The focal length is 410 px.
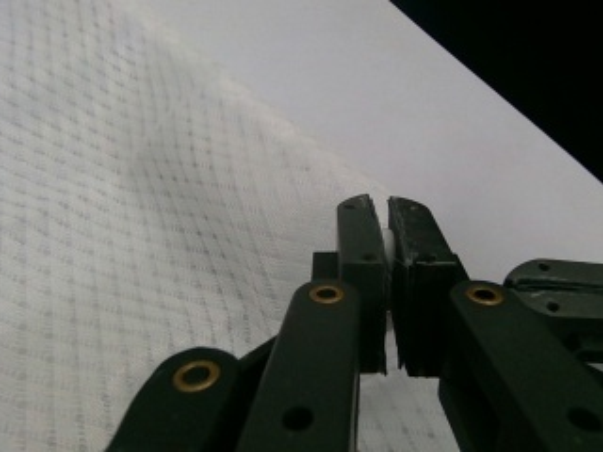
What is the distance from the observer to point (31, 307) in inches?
5.54

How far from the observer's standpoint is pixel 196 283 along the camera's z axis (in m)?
0.163

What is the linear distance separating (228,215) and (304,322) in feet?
0.372

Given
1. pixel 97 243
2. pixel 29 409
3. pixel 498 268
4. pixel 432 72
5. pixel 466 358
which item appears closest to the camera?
pixel 466 358

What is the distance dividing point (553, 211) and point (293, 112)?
18.8 cm

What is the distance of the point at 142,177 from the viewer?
177 millimetres

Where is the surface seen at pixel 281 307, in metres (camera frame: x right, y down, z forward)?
(-0.008, 0.033, 0.167)

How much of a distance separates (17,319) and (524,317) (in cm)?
14.7

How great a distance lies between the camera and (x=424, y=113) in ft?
0.901

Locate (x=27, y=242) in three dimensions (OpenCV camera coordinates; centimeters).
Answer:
(-9.6, 0.6, 15.2)

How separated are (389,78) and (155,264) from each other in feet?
0.678

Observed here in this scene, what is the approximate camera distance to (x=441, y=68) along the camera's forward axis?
320mm

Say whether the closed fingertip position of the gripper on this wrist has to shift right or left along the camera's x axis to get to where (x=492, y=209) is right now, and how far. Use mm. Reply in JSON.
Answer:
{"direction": "right", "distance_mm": 98}

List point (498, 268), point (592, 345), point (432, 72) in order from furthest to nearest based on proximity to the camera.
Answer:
1. point (432, 72)
2. point (498, 268)
3. point (592, 345)

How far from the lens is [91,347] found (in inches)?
5.49

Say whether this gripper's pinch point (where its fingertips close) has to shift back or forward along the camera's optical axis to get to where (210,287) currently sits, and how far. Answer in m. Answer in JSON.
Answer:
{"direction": "forward", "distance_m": 0.051}

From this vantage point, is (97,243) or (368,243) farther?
(97,243)

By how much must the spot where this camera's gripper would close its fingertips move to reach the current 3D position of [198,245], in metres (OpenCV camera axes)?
(-0.061, 0.000, 0.058)

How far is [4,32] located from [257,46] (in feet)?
0.398

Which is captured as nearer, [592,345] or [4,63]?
[592,345]

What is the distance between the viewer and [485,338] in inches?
2.27

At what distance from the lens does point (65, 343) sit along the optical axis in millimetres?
138

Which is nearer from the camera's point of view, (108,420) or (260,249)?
(108,420)

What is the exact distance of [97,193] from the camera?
0.170 metres

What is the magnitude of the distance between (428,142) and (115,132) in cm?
17.9

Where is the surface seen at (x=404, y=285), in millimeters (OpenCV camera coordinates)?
(20, 12, 79)

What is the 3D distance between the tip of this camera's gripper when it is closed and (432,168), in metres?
0.152
